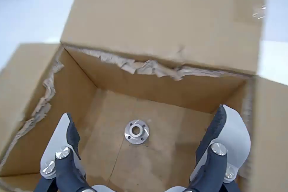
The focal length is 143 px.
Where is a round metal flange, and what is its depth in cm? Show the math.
Position in the image: (136, 130)
Endpoints: (124, 132), (149, 132)
Size in the image = 149 - 124 = 25 px
Physical size ≈ 5.6 cm
Distance from the camera = focal length × physical size / size in the image = 143 × 5.6 / 25 = 32.0 cm
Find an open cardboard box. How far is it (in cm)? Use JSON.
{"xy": [170, 40], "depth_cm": 20.4}
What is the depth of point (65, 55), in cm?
25.5
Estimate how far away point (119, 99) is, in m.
0.37
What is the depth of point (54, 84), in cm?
24.6
